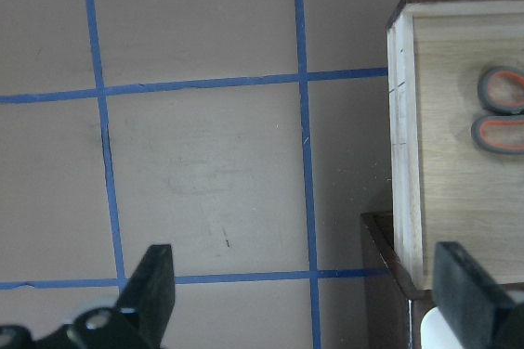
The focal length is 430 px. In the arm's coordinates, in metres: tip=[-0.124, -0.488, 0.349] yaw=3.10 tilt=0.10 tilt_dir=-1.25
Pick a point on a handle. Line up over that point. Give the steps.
Handle: pixel (523, 134)
Going straight down, the gripper lands at: (300, 142)
Gap right in the picture ≈ 0.196 m
Gap up in the picture ≈ 0.018 m
Picture right, in the arm's axes = (cos(yaw), sin(yaw)) = (cos(3.10), sin(3.10)) = (-0.999, 0.042)
Picture up, in the arm's axes = (-sin(yaw), cos(yaw)) = (-0.042, -0.999)
Move = gap right · picture right + gap up · picture up = 0.196 · (-0.999, 0.042) + 0.018 · (-0.042, -0.999) = (-0.197, -0.010) m
Goal = tip + move = (-0.124, -0.488) + (-0.197, -0.010) = (-0.321, -0.498) m
Length of the move = √((-0.197)² + (-0.010)²) = 0.197 m
Lined up before moving (within 0.02 m)? 0.197 ≥ 0.02, so no
